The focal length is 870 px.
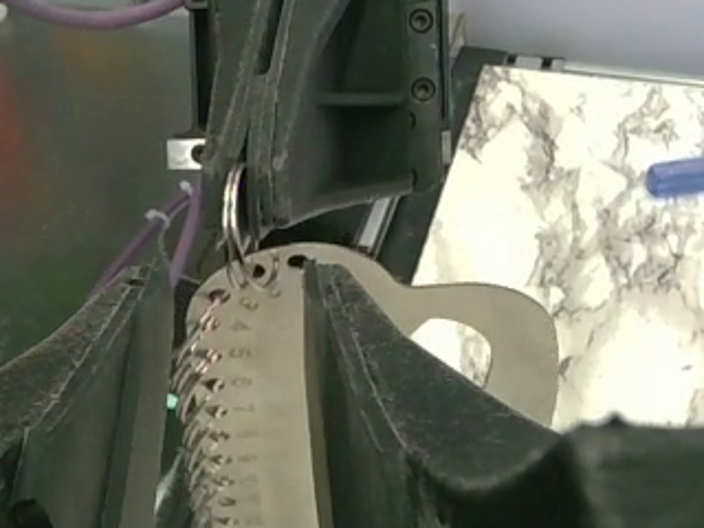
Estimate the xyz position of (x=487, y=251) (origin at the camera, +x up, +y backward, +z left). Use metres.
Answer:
(0.009, -0.591, -0.089)

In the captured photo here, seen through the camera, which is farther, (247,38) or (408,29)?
(408,29)

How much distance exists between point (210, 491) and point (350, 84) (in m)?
0.105

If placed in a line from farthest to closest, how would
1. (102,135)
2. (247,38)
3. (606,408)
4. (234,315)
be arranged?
(102,135) → (606,408) → (247,38) → (234,315)

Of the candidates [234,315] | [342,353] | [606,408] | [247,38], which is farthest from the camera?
[606,408]

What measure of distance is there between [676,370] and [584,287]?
0.075m

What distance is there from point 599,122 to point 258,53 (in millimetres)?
536

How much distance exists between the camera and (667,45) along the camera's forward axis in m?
0.727

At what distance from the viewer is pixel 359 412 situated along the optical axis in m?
0.085

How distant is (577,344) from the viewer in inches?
21.22

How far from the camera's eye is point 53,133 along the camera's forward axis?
2.313ft

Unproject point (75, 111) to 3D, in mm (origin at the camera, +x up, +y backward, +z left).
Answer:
(132, -723, 240)

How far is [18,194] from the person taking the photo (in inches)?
25.92

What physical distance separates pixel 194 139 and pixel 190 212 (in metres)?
0.362

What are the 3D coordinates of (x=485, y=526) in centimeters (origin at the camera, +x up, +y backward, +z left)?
(-1.3, -4.5, -0.7)

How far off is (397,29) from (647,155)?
1.541 feet

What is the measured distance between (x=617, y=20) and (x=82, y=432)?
0.717 m

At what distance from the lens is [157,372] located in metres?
0.137

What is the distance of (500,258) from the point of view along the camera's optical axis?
58.7 cm

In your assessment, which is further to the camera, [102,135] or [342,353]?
[102,135]

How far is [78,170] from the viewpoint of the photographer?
672 millimetres

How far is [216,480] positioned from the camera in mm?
161

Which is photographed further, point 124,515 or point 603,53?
point 603,53
